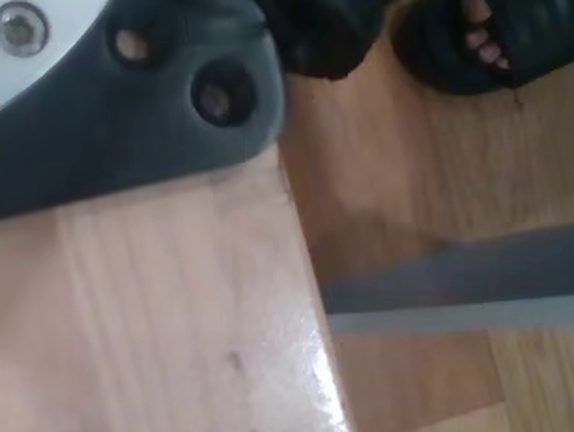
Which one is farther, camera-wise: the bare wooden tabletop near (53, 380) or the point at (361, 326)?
The point at (361, 326), I'd say.

